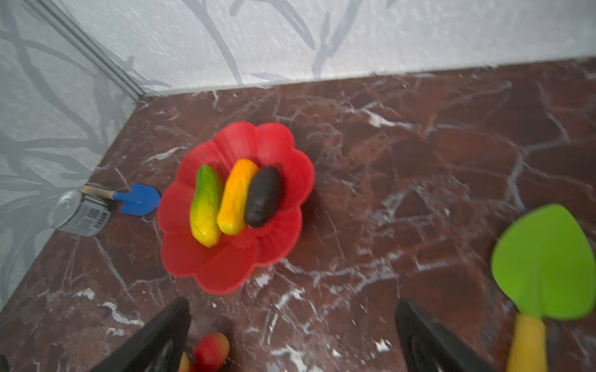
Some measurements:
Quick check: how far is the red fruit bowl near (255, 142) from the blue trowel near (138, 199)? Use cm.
Somewhere around 27.8 centimeters.
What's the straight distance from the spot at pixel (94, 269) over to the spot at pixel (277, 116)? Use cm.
They're about 44.6 centimeters apart.
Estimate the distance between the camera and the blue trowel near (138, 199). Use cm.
About 43.5 centimeters from the camera.
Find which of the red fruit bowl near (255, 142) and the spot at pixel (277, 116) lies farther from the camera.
The spot at pixel (277, 116).
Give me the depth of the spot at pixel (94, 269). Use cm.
Roughly 39.8 centimeters from the viewpoint.
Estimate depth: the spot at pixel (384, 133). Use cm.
That's 33.4 centimeters.
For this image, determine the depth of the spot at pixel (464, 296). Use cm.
Roughly 22.2 centimeters from the viewpoint.
